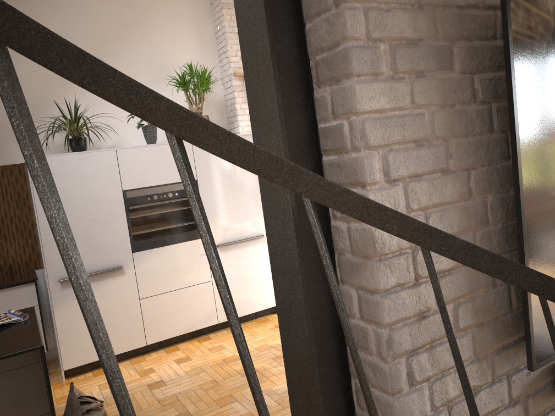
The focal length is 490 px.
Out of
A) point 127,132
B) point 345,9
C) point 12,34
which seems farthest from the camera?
point 127,132

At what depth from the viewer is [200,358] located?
4.49 meters

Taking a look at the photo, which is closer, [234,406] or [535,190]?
[535,190]

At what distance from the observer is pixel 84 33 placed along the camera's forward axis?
16.7 ft

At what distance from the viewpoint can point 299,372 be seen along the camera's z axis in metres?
1.09

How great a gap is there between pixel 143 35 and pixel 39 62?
524 cm

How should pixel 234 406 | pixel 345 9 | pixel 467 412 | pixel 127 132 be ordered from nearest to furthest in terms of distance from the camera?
pixel 345 9 → pixel 467 412 → pixel 234 406 → pixel 127 132

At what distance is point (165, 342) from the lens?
4877 mm

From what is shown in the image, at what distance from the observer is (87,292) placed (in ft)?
2.04

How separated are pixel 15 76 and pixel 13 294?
432cm

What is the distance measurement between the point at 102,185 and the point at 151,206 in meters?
0.49

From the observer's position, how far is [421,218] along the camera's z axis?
103cm

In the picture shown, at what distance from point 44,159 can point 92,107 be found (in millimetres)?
4936

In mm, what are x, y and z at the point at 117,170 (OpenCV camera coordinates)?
(-1487, -354, 4530)

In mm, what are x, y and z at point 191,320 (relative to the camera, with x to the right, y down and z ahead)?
(-858, 1120, 4923)

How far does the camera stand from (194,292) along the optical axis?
493cm

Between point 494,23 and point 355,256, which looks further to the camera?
point 494,23

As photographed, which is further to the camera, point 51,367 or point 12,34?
point 51,367

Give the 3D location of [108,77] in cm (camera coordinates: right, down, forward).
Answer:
(-22, -17, 64)

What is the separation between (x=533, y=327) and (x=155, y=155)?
160 inches

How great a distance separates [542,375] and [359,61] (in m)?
0.91

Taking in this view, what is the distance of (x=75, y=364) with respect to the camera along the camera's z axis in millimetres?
4407

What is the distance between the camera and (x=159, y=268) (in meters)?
4.75
